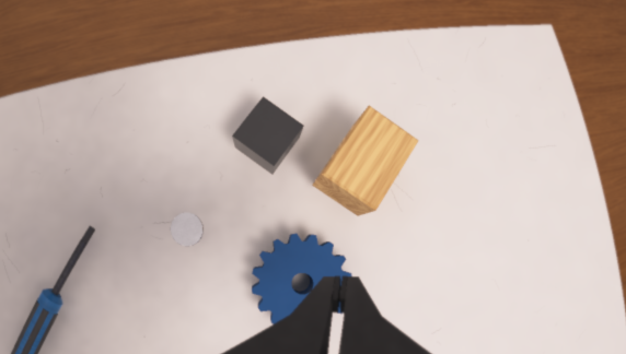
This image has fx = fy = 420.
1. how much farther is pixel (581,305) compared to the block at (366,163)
49 millimeters
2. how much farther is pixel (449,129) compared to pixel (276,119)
43 millimeters
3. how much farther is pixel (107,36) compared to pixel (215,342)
767 millimeters
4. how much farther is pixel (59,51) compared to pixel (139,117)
728 millimeters
